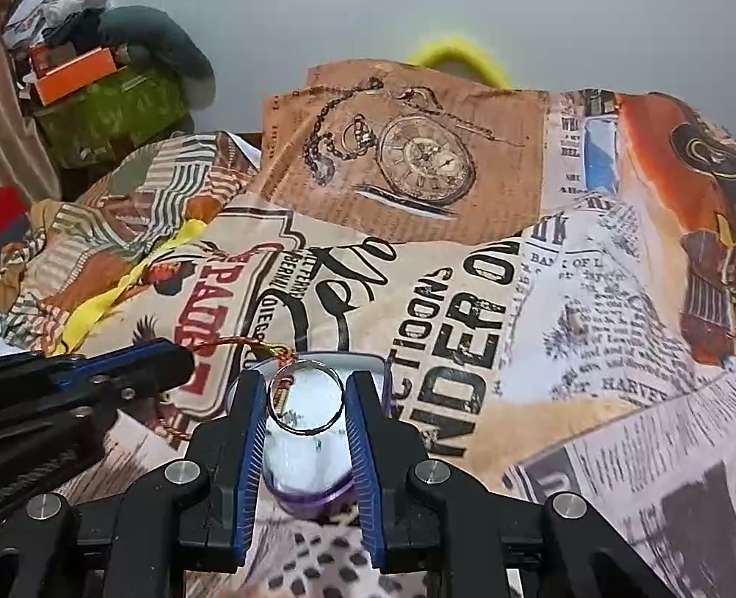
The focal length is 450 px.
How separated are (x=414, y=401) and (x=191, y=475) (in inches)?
8.69

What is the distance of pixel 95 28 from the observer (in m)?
1.092

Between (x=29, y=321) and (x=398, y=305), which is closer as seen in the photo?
(x=398, y=305)

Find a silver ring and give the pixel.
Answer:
[306,398]

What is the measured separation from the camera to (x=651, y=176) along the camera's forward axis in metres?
0.513

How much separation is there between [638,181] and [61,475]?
651 millimetres

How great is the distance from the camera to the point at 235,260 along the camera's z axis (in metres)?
0.381

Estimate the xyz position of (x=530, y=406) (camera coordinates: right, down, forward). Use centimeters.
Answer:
(10.1, 6.5, 26.0)

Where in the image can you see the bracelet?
(238,346)

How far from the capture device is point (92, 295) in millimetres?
659

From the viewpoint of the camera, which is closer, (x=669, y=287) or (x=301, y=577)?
(x=301, y=577)

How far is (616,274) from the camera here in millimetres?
325

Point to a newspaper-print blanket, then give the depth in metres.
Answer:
[642,340], 0.264 metres

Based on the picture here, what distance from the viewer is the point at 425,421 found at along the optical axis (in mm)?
273

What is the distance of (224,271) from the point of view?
14.43 inches

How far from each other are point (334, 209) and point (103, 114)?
1.193m

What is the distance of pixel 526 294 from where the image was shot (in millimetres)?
333

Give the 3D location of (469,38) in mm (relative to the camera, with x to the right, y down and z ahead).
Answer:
(330, -758, 1165)

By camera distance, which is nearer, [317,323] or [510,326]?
[510,326]

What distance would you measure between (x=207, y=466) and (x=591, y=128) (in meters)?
0.715
